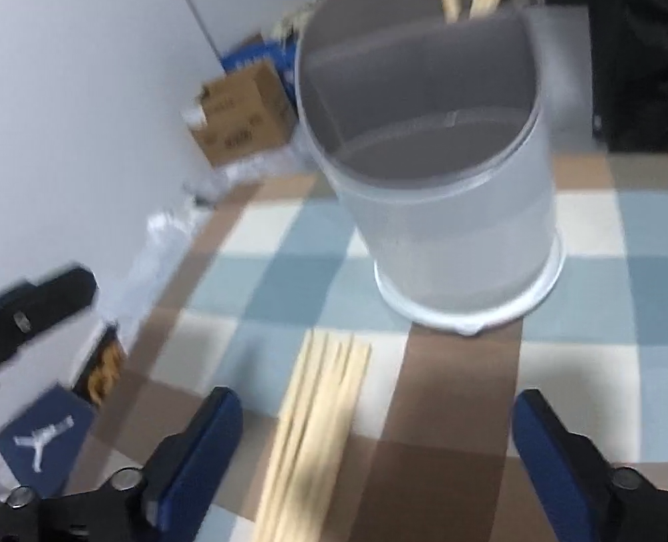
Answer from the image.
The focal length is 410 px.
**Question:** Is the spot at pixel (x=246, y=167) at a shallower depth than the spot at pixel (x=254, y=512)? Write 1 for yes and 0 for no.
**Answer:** 0

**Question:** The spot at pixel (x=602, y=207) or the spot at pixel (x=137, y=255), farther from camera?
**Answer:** the spot at pixel (x=137, y=255)

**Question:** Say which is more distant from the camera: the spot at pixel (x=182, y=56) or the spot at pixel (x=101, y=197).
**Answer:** the spot at pixel (x=182, y=56)

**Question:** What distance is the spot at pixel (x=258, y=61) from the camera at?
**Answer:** 1090 millimetres

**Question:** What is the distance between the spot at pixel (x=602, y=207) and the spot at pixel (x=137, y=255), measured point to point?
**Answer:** 1120 millimetres

